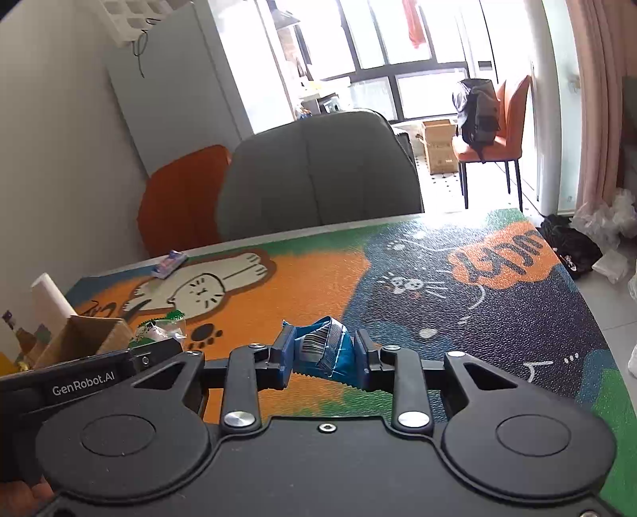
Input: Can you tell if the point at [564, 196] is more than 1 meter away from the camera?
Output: yes
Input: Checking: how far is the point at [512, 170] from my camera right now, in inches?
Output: approximately 64.8 inches
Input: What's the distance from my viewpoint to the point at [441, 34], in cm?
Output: approximately 203.0 centimeters
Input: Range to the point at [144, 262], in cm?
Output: approximately 60.8 centimeters
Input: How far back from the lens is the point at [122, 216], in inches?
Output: approximately 35.7 inches
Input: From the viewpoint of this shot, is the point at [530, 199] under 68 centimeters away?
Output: no
